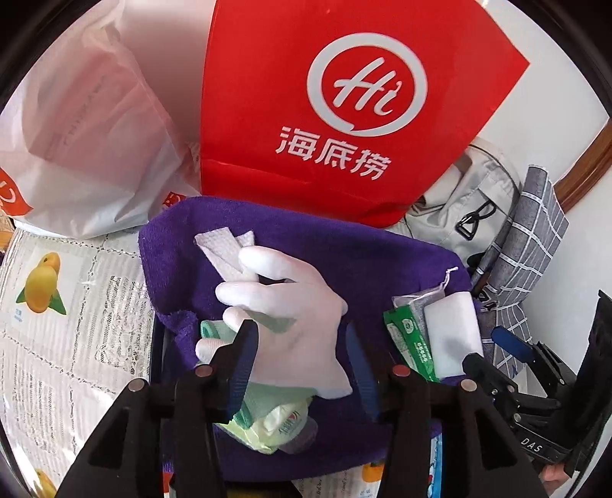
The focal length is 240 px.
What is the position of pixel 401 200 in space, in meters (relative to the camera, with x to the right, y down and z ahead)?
(0.104, -0.069, 0.224)

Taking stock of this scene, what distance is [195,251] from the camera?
0.565ft

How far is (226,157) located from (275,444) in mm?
224

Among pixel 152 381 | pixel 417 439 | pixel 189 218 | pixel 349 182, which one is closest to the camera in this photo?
pixel 417 439

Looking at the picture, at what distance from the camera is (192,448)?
4.2 centimetres

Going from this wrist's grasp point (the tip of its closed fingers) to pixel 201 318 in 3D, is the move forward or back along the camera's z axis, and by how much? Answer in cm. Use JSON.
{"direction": "forward", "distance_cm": 3.0}

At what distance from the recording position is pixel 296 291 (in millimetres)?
156

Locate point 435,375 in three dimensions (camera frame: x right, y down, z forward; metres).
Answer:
(0.141, 0.116, 0.200)

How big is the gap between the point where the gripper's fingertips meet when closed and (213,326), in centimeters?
5.6

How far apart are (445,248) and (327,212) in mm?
164

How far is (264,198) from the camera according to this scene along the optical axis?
222mm

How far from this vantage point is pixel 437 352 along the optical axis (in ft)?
0.67

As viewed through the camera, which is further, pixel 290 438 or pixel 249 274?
pixel 249 274

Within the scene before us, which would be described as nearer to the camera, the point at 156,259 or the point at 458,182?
the point at 156,259

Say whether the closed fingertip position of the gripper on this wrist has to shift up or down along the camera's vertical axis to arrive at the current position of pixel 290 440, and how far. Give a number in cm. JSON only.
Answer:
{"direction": "down", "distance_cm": 8.0}

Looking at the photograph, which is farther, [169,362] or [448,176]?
[448,176]

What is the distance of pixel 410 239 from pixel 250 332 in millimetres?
212

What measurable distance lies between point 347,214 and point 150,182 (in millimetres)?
197

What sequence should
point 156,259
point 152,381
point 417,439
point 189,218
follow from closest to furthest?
point 417,439 → point 152,381 → point 156,259 → point 189,218

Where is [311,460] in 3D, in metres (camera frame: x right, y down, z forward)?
(0.006, 0.138, 0.125)

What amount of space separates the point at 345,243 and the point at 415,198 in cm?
9.4

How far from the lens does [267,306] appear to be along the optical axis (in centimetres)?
15.0

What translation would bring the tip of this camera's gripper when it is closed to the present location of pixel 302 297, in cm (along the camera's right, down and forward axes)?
(0.1, -1.4, 2.4)

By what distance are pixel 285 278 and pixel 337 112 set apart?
129 mm

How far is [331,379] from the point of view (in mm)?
131

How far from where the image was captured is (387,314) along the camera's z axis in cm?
21.8

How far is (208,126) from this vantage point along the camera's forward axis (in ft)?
0.50
